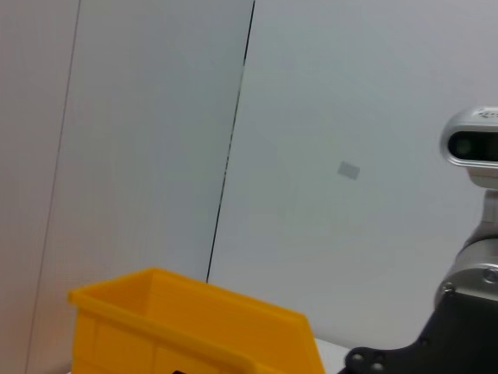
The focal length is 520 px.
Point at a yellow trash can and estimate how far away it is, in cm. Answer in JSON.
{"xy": [151, 321], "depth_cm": 43.7}
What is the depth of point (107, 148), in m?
0.58
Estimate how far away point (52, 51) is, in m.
0.48
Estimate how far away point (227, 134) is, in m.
0.86
